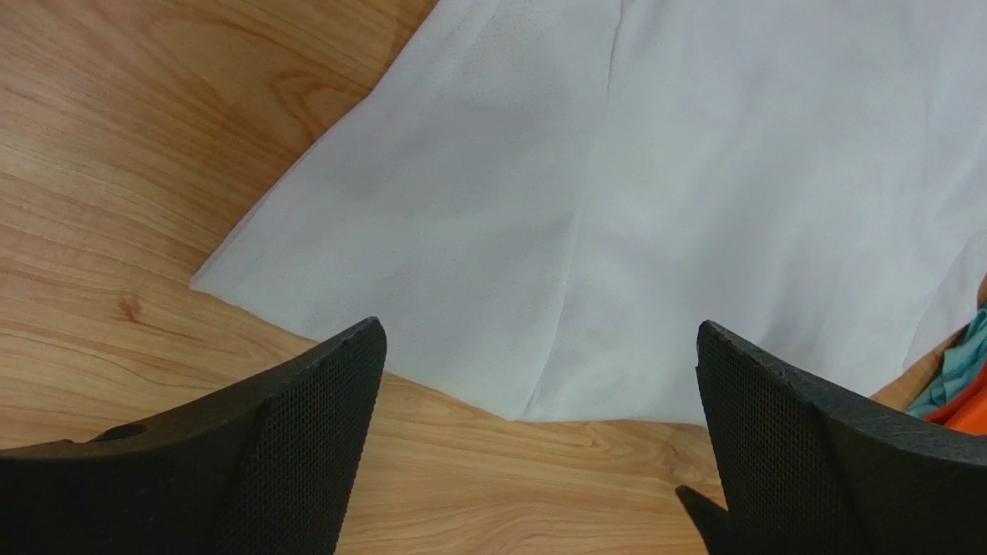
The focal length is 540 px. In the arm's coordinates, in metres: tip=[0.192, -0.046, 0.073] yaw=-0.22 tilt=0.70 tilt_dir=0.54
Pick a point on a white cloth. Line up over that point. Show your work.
White cloth: at (703, 144)
Going straight down, the gripper lands at: (442, 245)
Error right in the image ≈ 0.134 m
Error up in the image ≈ 0.025 m
Image right, in the arm's axes = (cos(yaw), sin(yaw)) = (cos(-0.22), sin(-0.22)) = (0.976, -0.218)
Image up, in the arm's axes = (-sin(yaw), cos(yaw)) = (0.218, 0.976)
Move = error right × image right + error up × image up = 0.134 × (0.976, -0.218) + 0.025 × (0.218, 0.976) = (0.136, -0.005) m
New position = tip + move = (0.192, -0.046) + (0.136, -0.005) = (0.328, -0.051) m
Distance to move = √(0.136² + (-0.005)²) = 0.136 m
Lined up before moving (within 0.02 m)? 0.136 ≥ 0.02, so no
